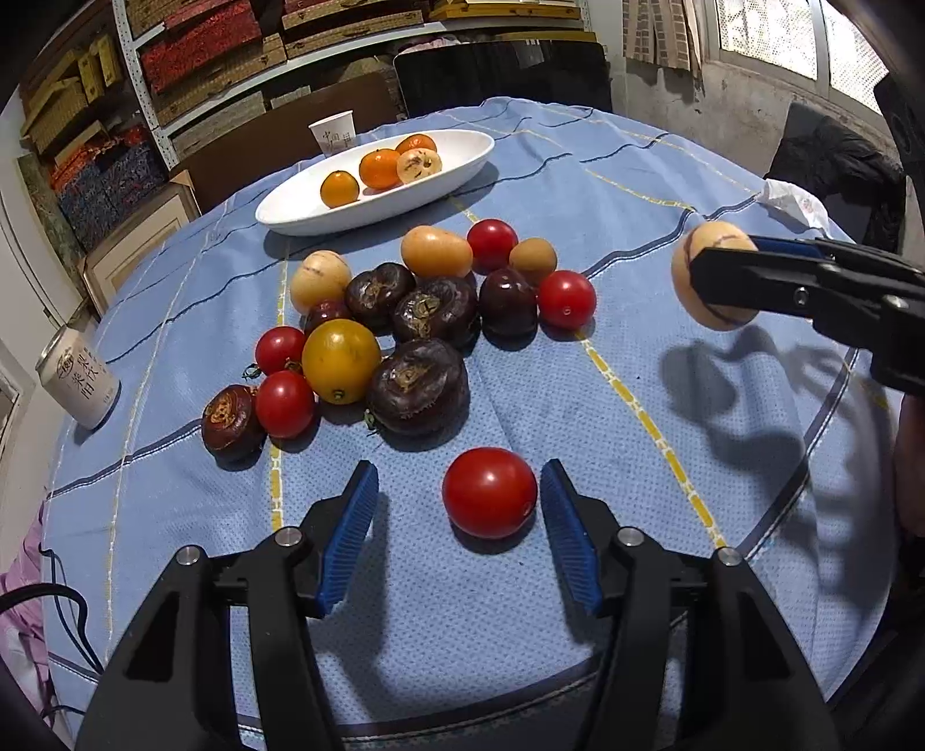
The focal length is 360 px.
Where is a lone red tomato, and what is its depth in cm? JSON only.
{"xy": [490, 493], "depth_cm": 9.9}
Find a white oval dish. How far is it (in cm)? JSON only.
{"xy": [289, 211], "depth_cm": 32.1}
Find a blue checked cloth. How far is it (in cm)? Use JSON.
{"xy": [607, 191], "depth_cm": 26.0}
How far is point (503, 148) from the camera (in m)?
0.374
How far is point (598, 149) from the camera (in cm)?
33.2
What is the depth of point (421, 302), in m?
0.172
